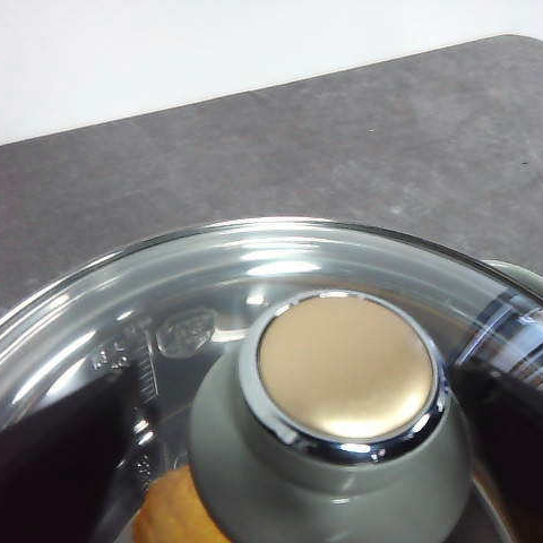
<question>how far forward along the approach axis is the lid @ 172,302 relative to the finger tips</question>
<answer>8.3 centimetres</answer>
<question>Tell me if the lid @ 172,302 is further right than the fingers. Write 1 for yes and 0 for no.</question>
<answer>0</answer>
